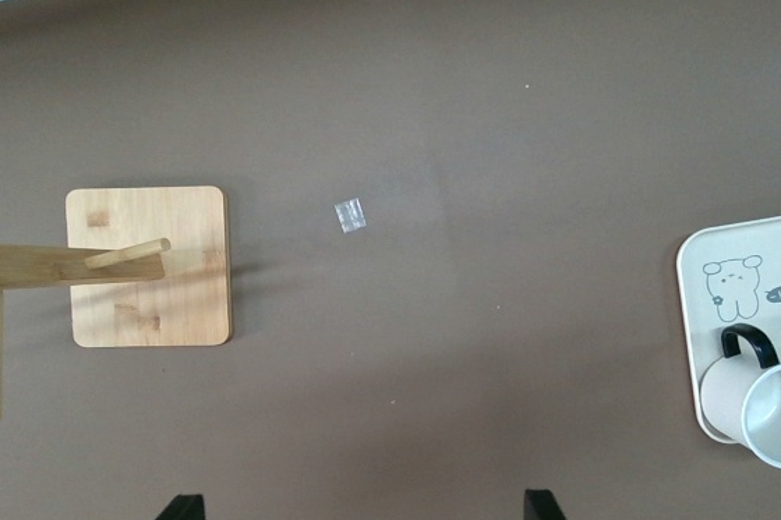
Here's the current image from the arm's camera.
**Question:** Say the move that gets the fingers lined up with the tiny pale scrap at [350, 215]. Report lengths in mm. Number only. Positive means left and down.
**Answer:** (41, -113)

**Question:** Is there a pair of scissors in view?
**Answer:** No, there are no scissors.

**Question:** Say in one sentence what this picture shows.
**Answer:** A wooden stand with a peg, a small clear shiny piece and a white mug on a pale tray are spread out on a brownish-grey surface.

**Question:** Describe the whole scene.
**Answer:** The view looks down on a mostly bare brownish-grey surface, with a light wooden stand on the left and a small clear shiny piece near the middle. On the right, partly cut off, is a pale tray with a cartoon animal drawn on it and a white mug with a black handle. Two dark gripper tips poke in at the bottom edge.

